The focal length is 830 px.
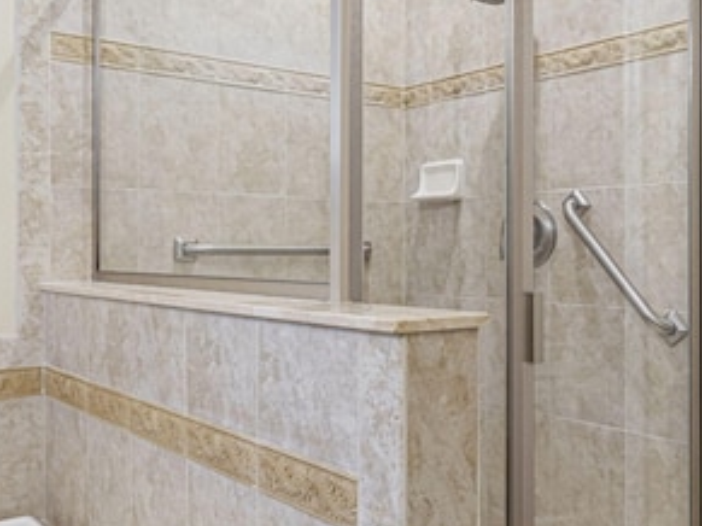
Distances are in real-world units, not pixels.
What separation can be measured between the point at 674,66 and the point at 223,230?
1019 mm

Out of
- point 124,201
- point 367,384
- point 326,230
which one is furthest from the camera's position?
point 124,201

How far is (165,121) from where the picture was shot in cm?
184

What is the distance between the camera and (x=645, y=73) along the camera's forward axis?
5.69ft

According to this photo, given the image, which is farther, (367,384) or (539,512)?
(539,512)

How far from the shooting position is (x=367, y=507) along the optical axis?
3.56 ft

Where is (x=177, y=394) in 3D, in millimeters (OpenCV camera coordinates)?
(-312, 235, 1481)

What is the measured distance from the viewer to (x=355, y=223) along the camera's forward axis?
50.1 inches

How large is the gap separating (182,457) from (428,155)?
701 mm

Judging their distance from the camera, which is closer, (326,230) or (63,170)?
(326,230)

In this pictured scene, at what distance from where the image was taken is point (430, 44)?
159 centimetres

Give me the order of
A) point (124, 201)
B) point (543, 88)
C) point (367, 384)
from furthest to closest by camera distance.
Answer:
point (124, 201)
point (543, 88)
point (367, 384)

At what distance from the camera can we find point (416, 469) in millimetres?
1047

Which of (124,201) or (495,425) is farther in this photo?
(124,201)

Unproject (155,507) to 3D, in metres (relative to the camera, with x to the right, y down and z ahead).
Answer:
(-0.37, 0.46, 1.55)

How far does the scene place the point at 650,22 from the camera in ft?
5.72

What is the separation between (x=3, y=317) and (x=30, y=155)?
39 centimetres

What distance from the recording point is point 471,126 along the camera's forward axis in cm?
154

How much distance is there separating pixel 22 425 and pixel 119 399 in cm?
47

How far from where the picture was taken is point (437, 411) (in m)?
1.07

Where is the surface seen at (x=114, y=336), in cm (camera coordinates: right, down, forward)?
(-49, 15, 169)

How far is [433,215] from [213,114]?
0.52 m

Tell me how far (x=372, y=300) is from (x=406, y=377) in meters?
0.32
